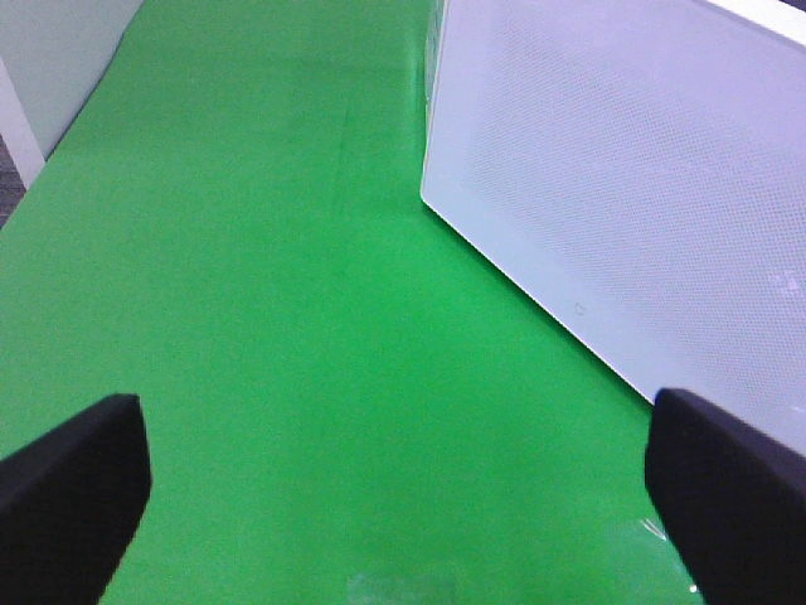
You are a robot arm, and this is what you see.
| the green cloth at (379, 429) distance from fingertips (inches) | 11.5 |
